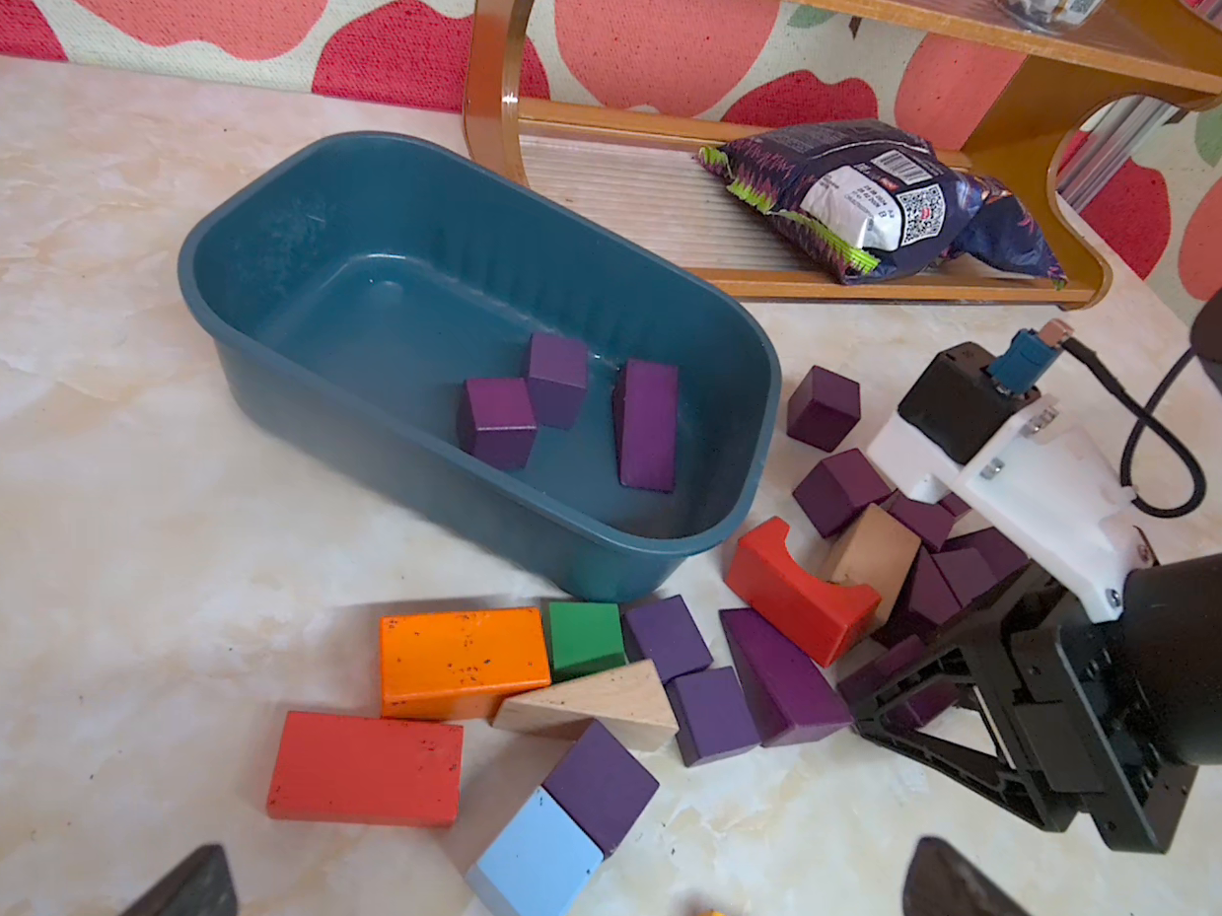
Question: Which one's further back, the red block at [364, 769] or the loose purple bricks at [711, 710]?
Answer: loose purple bricks

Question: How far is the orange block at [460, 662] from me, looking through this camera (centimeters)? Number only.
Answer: 23

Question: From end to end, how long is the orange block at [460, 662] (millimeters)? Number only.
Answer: 58

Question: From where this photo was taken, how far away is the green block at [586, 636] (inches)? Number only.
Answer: 10

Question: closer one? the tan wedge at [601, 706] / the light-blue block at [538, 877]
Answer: light-blue block

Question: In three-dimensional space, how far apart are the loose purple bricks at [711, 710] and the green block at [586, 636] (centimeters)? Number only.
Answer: 6

